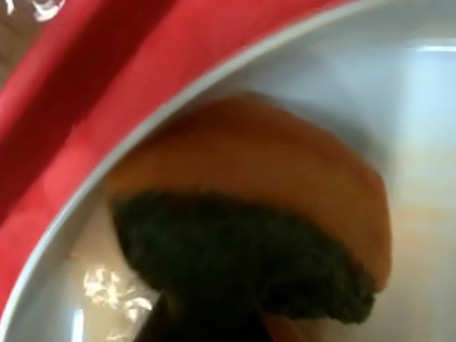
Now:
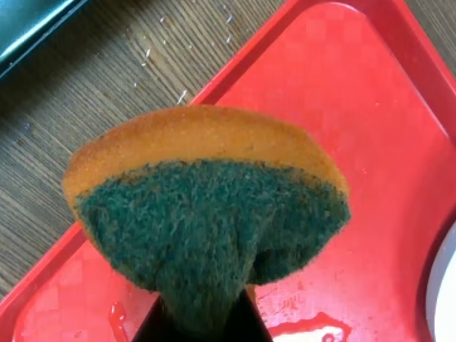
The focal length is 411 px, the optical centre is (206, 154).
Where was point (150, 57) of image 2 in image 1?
out of view
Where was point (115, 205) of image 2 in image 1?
moved
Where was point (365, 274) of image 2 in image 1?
out of view
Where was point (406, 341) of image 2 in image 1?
out of view
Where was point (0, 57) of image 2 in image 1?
out of view
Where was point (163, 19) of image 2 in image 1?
out of view
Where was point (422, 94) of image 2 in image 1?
out of view
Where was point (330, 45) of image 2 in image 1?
out of view
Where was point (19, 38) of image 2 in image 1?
out of view
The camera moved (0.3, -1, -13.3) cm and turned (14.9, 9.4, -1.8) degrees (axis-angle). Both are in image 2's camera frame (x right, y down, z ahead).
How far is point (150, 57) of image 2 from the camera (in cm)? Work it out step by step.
Same point in image 1: out of view, so can't triangulate
Depth by eye ≈ 20.5 cm
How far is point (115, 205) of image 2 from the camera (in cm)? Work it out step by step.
Same point in image 1: it moved, so can't triangulate
Depth by eye ≈ 7.5 cm
